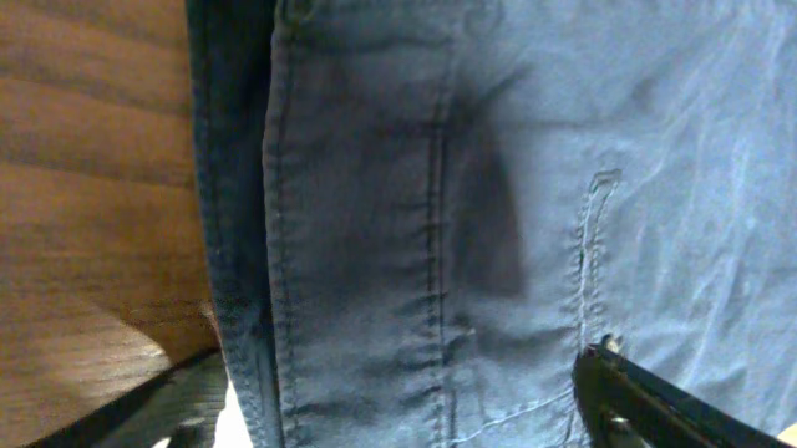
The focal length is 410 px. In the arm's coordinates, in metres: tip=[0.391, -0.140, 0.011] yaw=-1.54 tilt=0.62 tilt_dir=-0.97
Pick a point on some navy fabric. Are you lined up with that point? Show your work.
Navy fabric: pixel (527, 188)
Going straight down, the gripper lands at: (372, 347)
Gap right in the picture ≈ 0.051 m
Gap up in the picture ≈ 0.041 m
Picture right, in the arm's axes = (cos(yaw), sin(yaw)) = (cos(-1.54), sin(-1.54)) = (0.031, -1.000)
Picture up, in the arm's axes = (-sin(yaw), cos(yaw)) = (1.000, 0.031)
Move = gap right × picture right + gap up × picture up = 0.051 × (0.031, -1.000) + 0.041 × (1.000, 0.031) = (0.043, -0.050) m
Target = tip + move = (0.391, -0.140) + (0.043, -0.050) = (0.434, -0.190) m
Distance to move = √(0.043² + (-0.050)²) = 0.066 m
Lined up (within 0.02 m)? 0.066 ≥ 0.02, so no
